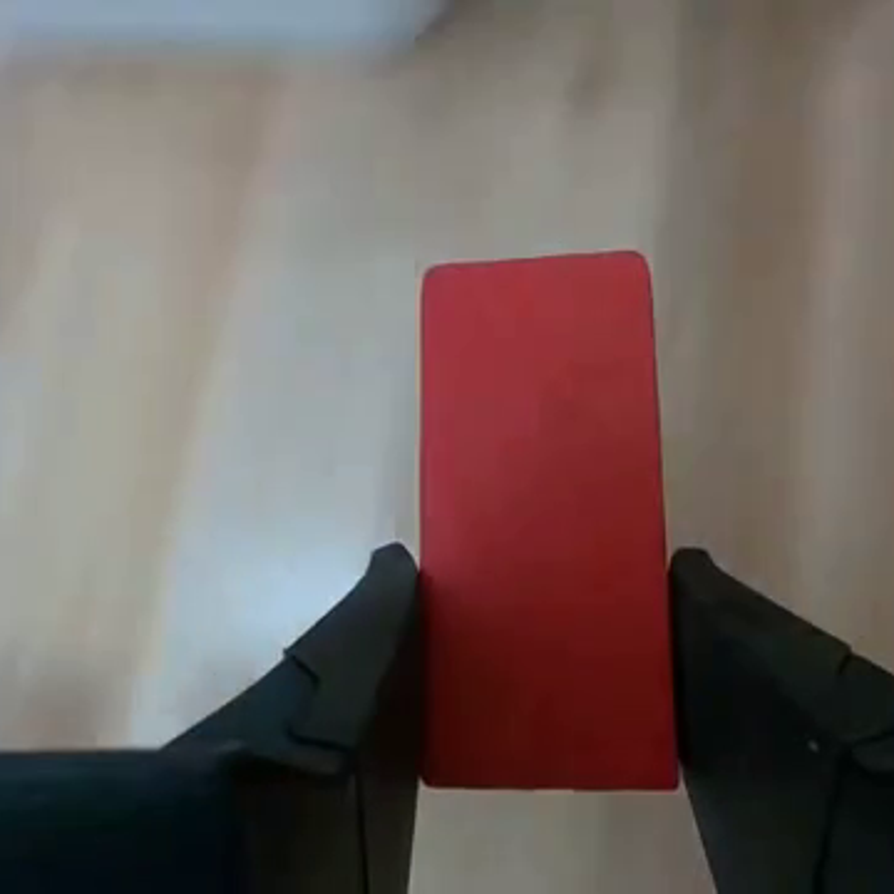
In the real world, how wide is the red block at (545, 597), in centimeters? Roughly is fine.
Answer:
About 3 centimetres.
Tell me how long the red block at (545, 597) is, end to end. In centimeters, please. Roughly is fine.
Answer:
About 6 centimetres.
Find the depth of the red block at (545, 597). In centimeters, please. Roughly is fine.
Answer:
About 9 centimetres.
